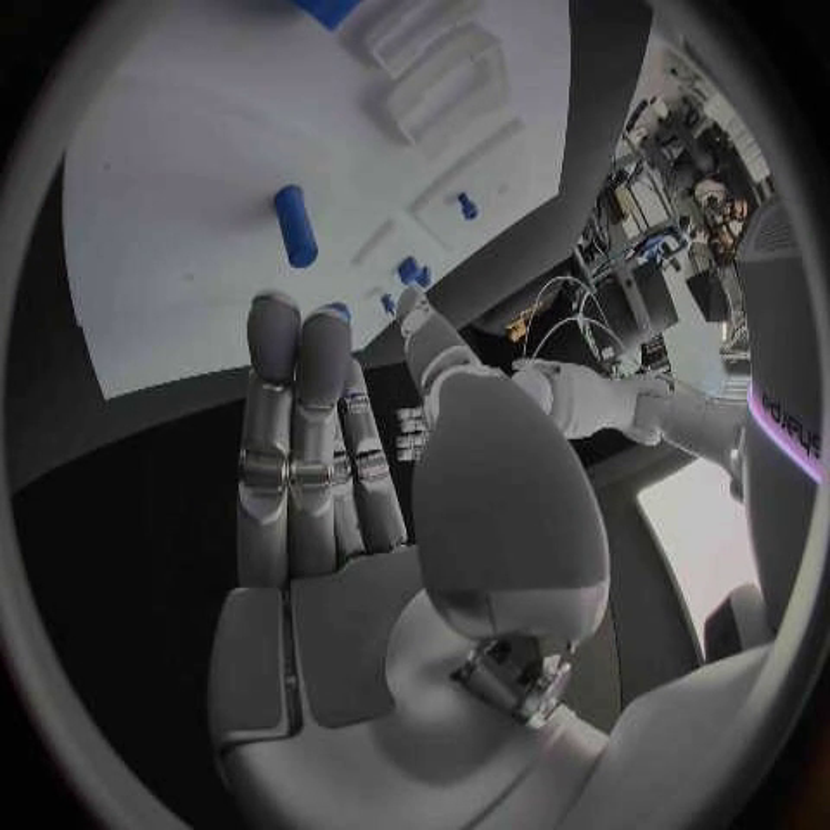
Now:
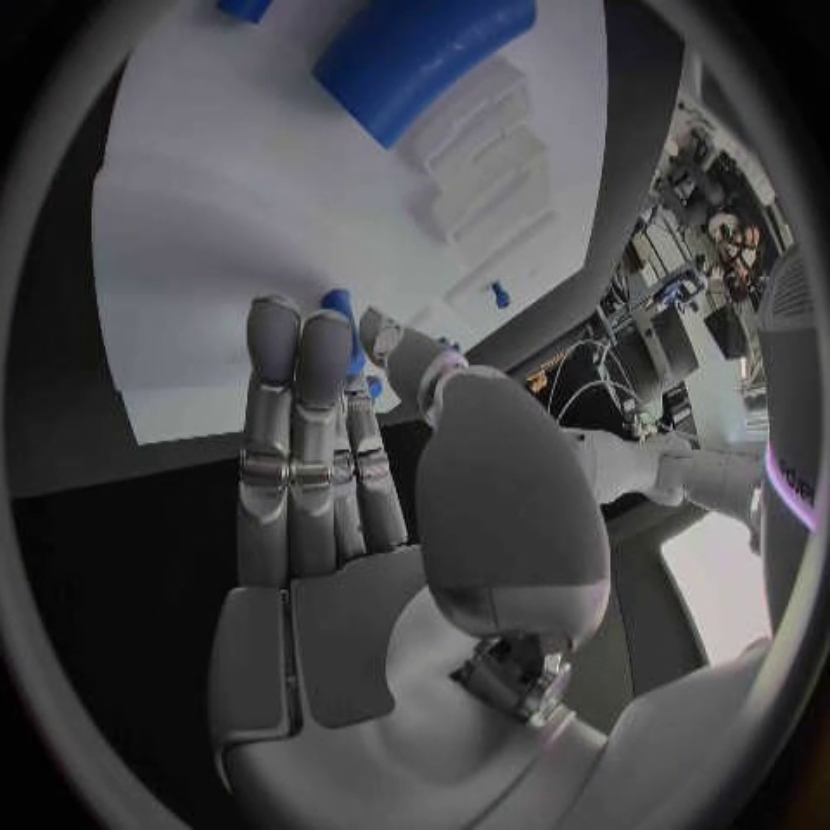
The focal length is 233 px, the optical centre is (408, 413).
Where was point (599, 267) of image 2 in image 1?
[573, 196]
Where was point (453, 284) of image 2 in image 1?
[417, 193]
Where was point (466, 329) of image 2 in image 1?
[434, 248]
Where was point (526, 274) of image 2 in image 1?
[495, 190]
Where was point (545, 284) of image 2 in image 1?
[517, 206]
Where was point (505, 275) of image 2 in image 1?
[472, 187]
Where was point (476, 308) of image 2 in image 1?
[443, 222]
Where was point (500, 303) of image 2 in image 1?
[467, 213]
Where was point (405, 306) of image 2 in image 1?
[368, 220]
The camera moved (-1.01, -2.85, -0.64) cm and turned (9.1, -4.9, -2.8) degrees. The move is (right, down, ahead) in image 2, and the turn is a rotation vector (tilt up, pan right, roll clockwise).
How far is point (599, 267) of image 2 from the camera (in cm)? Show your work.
Match in image 1: (573, 196)
Lens distortion: too large to triangulate
Depth by eye ≈ 26.4 cm
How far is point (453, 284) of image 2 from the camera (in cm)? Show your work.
Match in image 1: (417, 193)
Lens distortion: too large to triangulate
Depth by eye ≈ 18.3 cm
